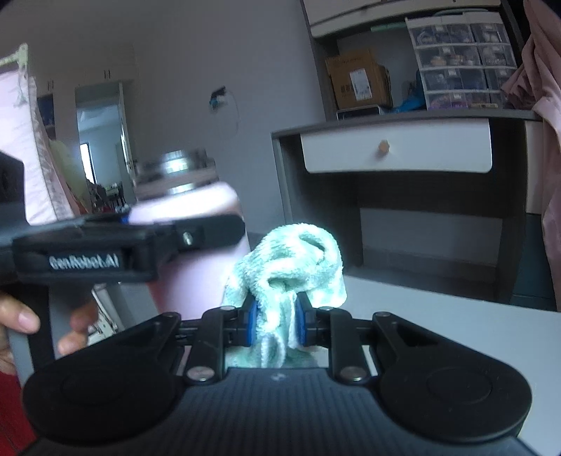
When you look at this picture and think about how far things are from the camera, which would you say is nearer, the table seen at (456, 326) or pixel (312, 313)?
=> Pretty sure it's pixel (312, 313).
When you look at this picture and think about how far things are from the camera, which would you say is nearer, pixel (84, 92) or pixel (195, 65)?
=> Pretty sure it's pixel (195, 65).
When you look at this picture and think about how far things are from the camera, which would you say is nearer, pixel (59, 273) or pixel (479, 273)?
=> Pretty sure it's pixel (59, 273).
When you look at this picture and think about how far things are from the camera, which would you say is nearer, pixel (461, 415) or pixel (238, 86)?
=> Pretty sure it's pixel (461, 415).
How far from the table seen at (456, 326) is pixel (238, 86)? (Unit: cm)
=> Best guess: 198.1 centimetres.
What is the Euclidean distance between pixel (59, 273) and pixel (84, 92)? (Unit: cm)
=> Straight line: 429.8 centimetres.
